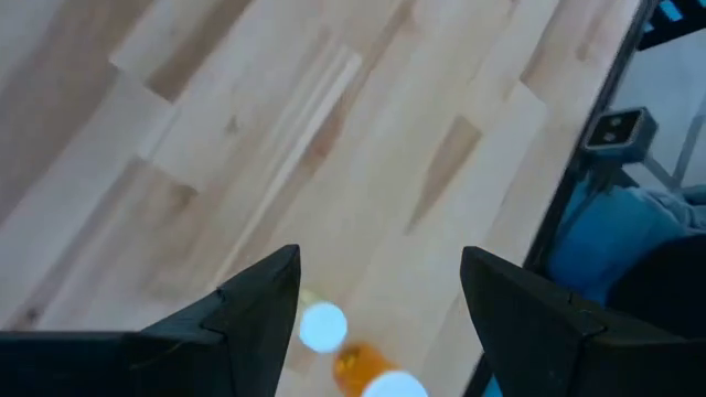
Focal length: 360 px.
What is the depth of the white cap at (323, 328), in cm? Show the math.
Physical span ≈ 3.0 cm
Opposite edges: (323, 301), (323, 352)
Apparent span = 352 - 301 = 51 px
Distance = focal length * physical span / apparent span = 360 * 3.0 / 51 = 21.2 cm
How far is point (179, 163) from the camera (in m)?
0.244
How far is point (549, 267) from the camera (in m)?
0.373
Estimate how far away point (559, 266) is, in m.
0.379
